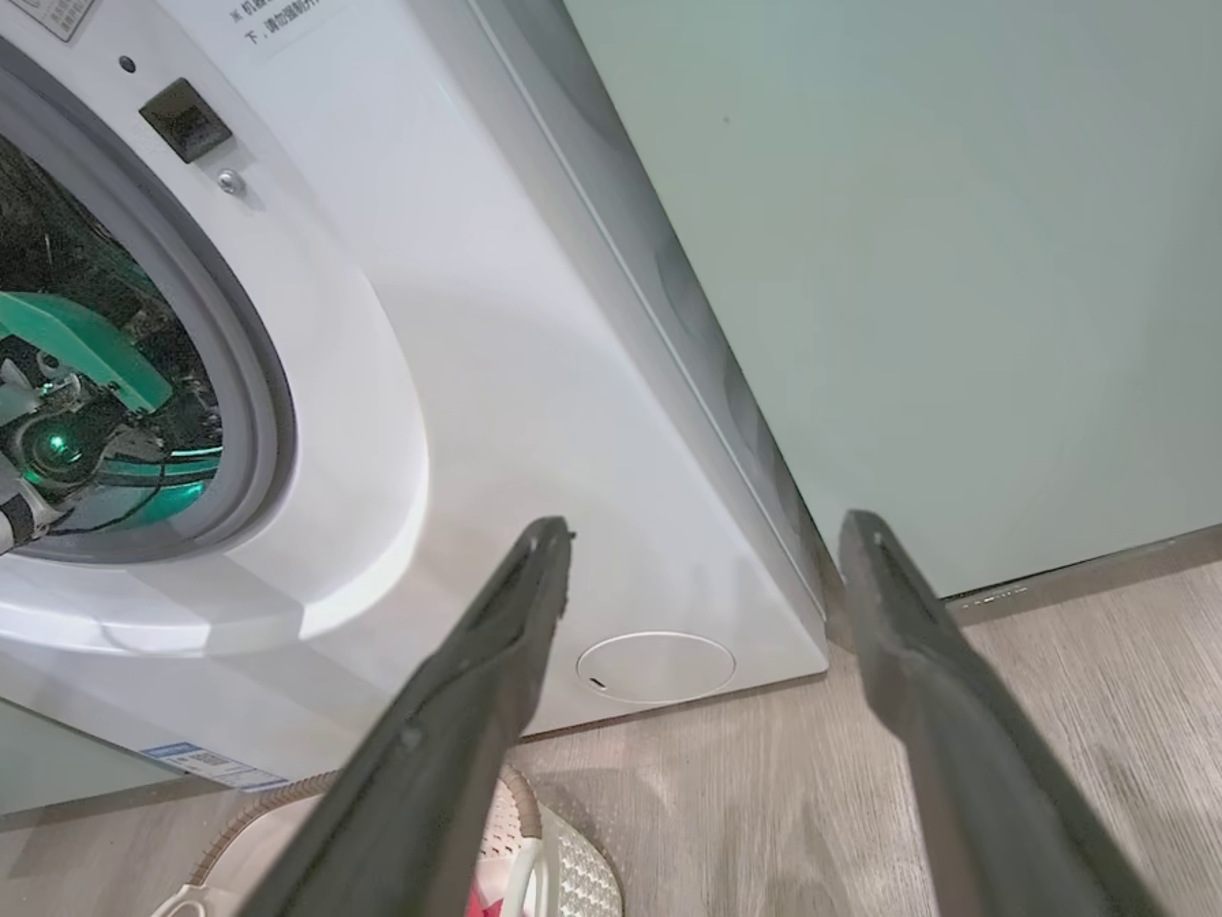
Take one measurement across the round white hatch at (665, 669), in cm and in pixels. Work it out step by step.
Actual size ≈ 11.3 cm
Endpoints: (576, 669), (735, 669)
Size in the image = 735 - 576 = 159 px
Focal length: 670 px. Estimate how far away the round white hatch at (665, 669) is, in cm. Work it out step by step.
Depth = focal length * actual size / size in the image = 670 * 11.3 / 159 = 47.6 cm
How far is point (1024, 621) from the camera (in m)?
0.488
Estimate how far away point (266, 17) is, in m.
0.187
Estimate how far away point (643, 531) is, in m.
0.361
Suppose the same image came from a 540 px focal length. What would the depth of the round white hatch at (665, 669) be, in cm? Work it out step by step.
Depth = focal length * actual size / size in the image = 540 * 11.3 / 159 = 38.4 cm
